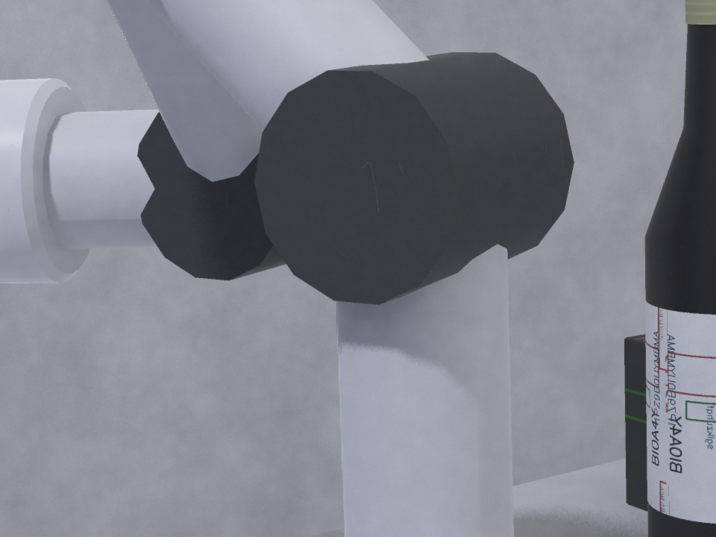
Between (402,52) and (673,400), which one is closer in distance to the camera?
(402,52)

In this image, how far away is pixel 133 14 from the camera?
1.888ft

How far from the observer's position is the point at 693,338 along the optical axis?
2.257 ft

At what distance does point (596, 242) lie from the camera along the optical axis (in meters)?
1.306

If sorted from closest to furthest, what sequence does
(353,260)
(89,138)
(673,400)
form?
(353,260), (89,138), (673,400)

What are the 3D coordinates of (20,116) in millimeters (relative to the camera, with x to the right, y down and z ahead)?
(-111, -50, 646)

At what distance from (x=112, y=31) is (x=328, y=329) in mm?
230

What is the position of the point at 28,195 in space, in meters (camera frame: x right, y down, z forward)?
(-0.107, -0.024, 0.642)

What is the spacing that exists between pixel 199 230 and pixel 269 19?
0.435ft

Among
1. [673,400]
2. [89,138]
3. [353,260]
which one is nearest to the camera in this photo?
[353,260]

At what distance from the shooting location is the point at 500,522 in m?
0.529

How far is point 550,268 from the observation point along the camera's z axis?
4.216ft

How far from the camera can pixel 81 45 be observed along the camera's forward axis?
106.9 cm

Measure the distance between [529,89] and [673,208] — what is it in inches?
6.90

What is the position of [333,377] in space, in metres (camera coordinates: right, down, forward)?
(-0.015, 0.066, 1.194)

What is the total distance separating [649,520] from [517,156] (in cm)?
25.2

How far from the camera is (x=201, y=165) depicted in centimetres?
62.5

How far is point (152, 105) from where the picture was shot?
3.605ft

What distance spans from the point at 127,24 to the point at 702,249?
0.221 m

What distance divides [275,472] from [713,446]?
0.519 metres

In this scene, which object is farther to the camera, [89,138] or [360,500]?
[89,138]

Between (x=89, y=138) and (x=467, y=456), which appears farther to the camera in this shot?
(x=89, y=138)

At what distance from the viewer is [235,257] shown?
24.80 inches
